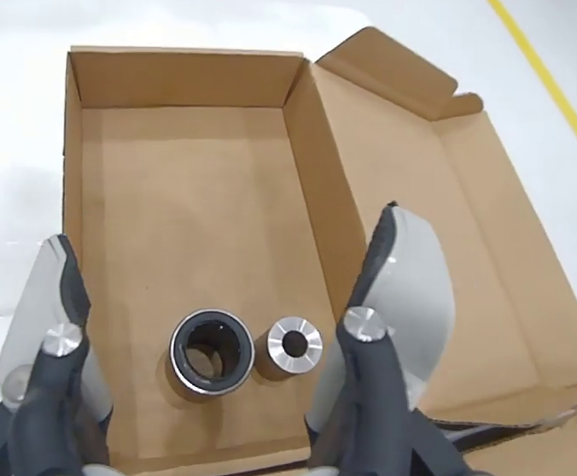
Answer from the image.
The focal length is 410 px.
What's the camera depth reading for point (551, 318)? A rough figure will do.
About 43cm
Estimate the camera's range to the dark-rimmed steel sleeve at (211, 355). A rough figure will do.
About 30cm
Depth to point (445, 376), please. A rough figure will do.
About 30cm
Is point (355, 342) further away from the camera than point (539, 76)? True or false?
False
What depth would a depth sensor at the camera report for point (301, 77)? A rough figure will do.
About 39cm
